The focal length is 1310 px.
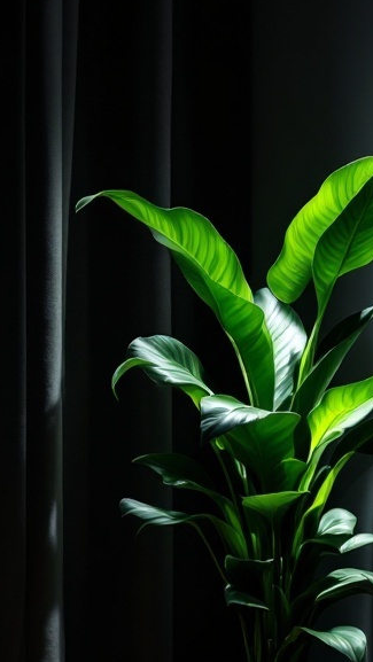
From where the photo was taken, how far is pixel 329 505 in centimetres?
291

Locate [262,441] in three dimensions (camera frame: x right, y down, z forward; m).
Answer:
(0.14, 0.21, 2.43)

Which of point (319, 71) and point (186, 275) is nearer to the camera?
point (186, 275)

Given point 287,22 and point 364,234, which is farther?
point 287,22

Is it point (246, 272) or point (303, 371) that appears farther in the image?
point (246, 272)

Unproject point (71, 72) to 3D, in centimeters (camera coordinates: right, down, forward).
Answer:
(-24, -55, 282)

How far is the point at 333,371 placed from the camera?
2553 mm

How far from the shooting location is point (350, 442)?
2.51 m

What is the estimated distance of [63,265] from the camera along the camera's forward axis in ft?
9.20

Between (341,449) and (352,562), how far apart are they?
42 centimetres

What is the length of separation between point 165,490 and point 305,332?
46 centimetres

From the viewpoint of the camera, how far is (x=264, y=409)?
8.35 ft

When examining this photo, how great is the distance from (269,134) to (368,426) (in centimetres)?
95

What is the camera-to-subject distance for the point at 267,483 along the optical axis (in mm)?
2485

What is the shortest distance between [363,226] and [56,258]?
651 mm

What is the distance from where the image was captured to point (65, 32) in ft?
9.28

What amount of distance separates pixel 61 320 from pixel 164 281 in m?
0.27

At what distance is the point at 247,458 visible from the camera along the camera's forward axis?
2484 millimetres

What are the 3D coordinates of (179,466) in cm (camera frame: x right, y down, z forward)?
(-1, 26, 255)

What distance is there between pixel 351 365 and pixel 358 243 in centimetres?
48

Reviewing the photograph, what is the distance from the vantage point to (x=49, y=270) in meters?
2.69
